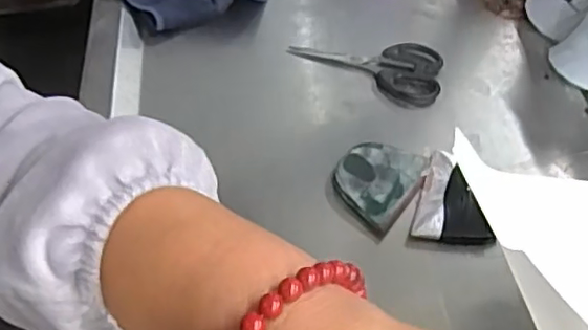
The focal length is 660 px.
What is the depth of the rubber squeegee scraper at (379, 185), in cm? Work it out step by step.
Edge pixels: (427, 156), (368, 233)
Actual span ≈ 7.0 cm
Span in pixels = √((427 − 368)² + (233 − 156)²) = 97 px
Depth = focal length × actual span / span in pixels = 660 × 7.0 / 97 = 47.6 cm
